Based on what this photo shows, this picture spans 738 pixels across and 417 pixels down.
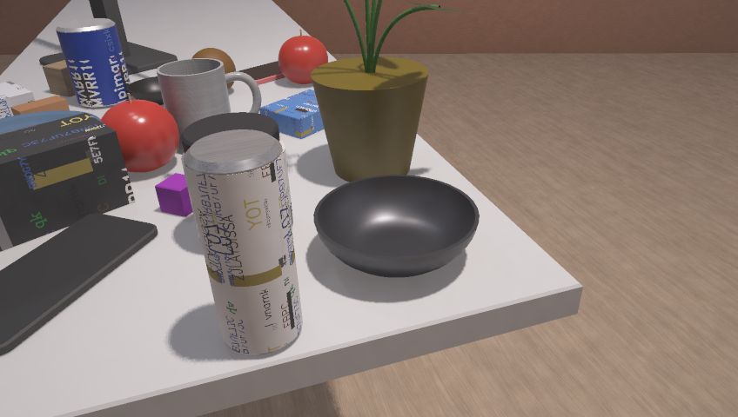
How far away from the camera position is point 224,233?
291 millimetres

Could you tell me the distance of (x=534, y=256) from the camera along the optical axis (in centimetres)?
42.5

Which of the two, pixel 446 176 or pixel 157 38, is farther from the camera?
pixel 157 38

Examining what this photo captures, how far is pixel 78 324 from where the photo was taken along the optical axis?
0.371m

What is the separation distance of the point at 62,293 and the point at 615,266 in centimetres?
151.4

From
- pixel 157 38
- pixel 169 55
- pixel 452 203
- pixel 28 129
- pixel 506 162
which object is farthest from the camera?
pixel 506 162

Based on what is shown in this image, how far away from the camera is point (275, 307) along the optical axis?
32.3 cm

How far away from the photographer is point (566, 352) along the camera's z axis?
4.218 feet

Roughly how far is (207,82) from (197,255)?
0.733ft

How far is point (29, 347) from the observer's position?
35.3 centimetres

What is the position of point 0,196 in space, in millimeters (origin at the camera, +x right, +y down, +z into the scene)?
(-298, -9, 437)

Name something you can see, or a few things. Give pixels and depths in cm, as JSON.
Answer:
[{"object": "block", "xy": [42, 105], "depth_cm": 72.6}, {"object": "can", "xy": [246, 237], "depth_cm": 29.3}]

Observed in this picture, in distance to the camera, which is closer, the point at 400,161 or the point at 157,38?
the point at 400,161

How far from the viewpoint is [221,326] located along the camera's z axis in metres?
0.338

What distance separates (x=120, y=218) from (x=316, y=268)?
0.192 m

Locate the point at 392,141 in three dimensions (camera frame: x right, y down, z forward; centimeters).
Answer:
(2.3, -6.4, 51.0)

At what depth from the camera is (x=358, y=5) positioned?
3598mm

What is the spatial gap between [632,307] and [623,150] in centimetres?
104.8
